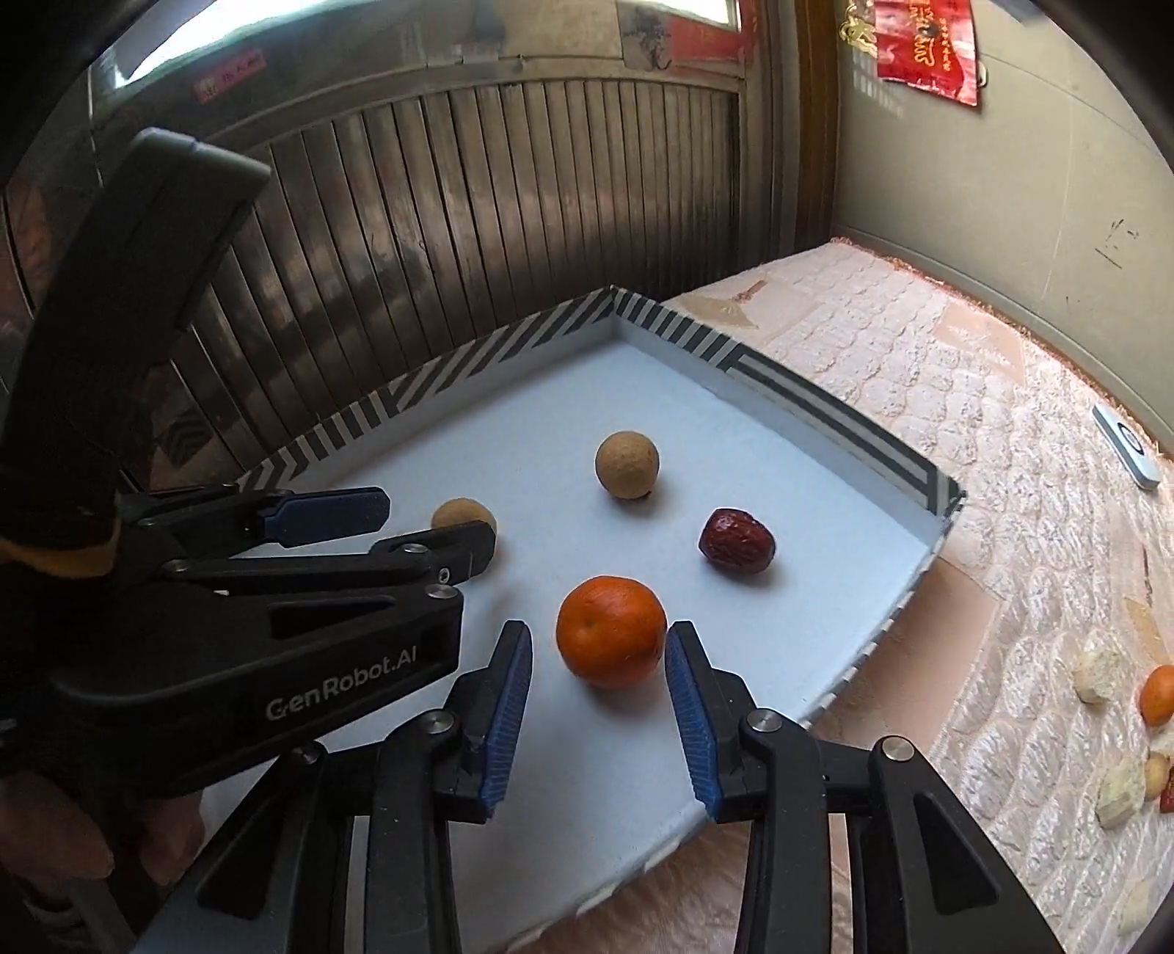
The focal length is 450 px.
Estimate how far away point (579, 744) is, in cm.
12.9
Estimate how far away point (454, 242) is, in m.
0.289
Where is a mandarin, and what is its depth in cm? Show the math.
Position in the image: (610, 630)
Opposite edges: (598, 688), (622, 577)
Apparent size = sqrt((622 - 598)**2 + (688 - 577)**2) = 114 px
Real size ~ 3.3 cm
Distance from the camera = focal length * real size / apparent size = 450 * 3.3 / 114 = 13.0 cm
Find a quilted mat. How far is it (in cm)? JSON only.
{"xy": [954, 410], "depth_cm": 21.4}
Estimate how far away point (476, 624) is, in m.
0.159
